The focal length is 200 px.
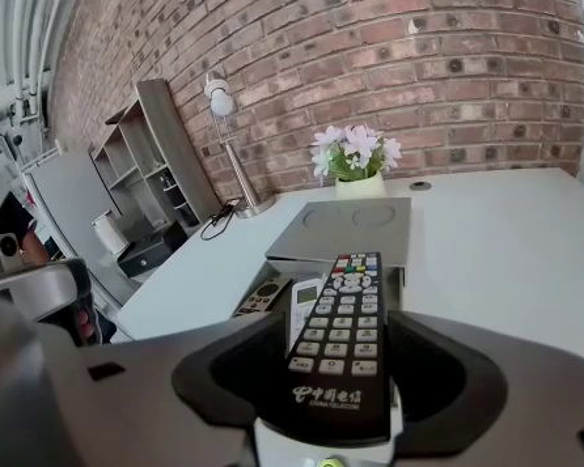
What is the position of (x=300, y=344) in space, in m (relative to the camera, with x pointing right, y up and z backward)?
(0.003, -0.063, -0.106)

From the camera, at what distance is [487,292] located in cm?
17.9

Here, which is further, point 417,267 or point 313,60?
point 313,60

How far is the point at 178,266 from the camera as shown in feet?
1.827

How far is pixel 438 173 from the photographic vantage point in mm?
450

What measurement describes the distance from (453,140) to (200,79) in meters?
0.842

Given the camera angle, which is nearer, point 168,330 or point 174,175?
point 168,330

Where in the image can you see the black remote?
(345, 330)

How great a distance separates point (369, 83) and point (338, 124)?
14.4cm

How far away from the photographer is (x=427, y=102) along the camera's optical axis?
356 millimetres

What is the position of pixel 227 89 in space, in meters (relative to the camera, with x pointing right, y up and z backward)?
(-0.167, 0.332, -0.401)

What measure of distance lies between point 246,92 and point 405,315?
2.303ft

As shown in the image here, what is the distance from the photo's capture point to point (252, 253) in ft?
1.556

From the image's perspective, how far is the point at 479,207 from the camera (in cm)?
29.3

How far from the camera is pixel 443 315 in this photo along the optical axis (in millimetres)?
193

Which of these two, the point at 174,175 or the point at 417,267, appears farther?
the point at 174,175

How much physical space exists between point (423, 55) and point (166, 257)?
37.52 inches

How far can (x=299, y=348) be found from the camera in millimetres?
104
